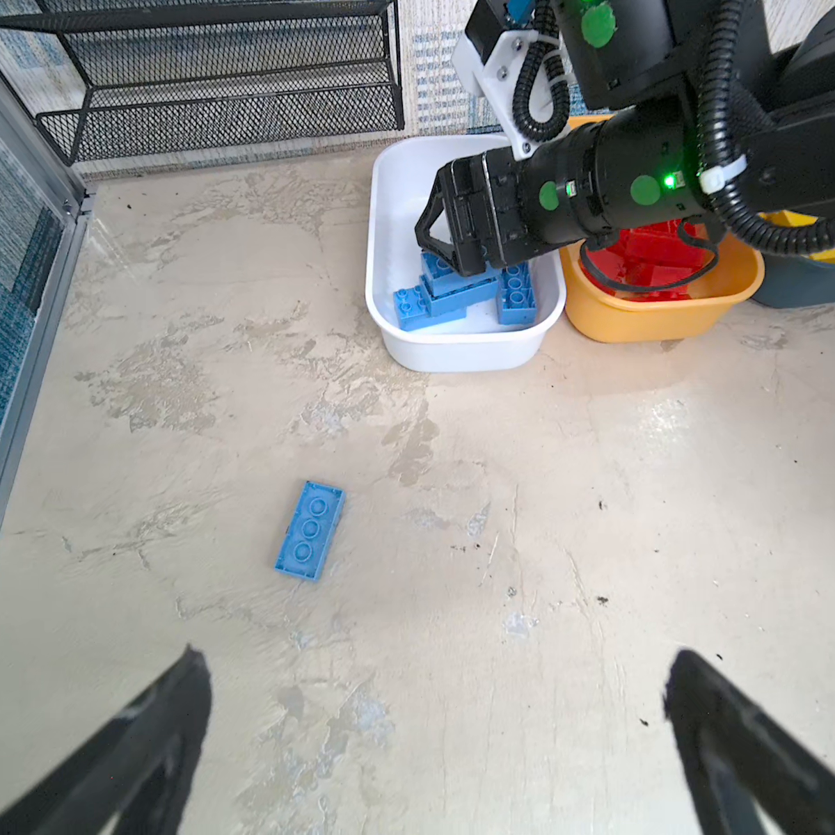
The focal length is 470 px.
Query: Left or right: which way does the studs-up brick at [517, 308] travel to reach the blue brick at [313, 523] in this shot?
A: left B: right
Result: A
Query: quick one: does the blue brick at [313, 523] move right or left to get to the white tub at [471, 343]?
A: right B: left
Result: A
Query: fingertips past the white tub at [471, 343] after moving the gripper 510 millimeters forward?
A: Yes B: No
Result: A
Query: Assuming the blue brick at [313, 523] stays put, should the white tub at [471, 343] be carried down or up in the picture to reach it?
A: up B: down
Result: B
Query: Which vertical direction in the frame gets the blue brick at [313, 523] over to the studs-up brick at [517, 308]?
A: down B: up
Result: B
